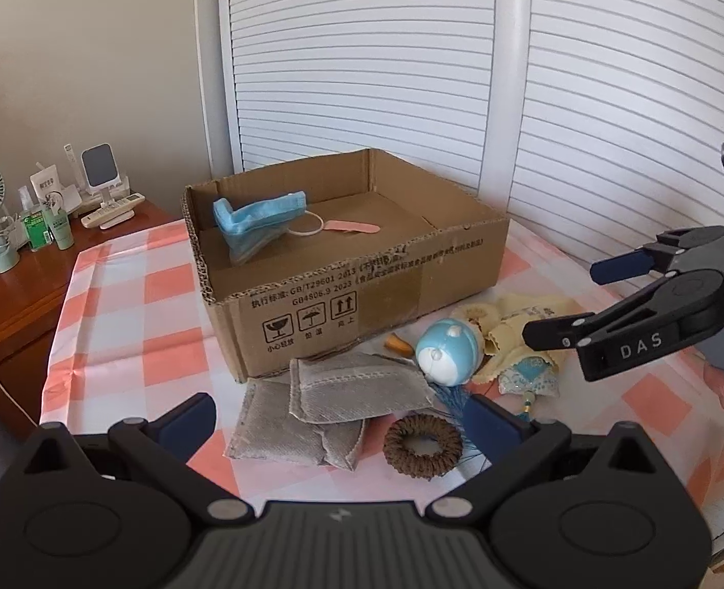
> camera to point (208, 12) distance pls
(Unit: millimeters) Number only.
745
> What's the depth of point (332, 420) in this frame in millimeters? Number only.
217
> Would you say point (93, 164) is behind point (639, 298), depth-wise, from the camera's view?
yes
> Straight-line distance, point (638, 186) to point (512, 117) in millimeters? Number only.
195
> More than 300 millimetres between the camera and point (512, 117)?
yes
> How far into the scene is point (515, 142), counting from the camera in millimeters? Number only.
474
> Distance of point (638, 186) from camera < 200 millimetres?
no
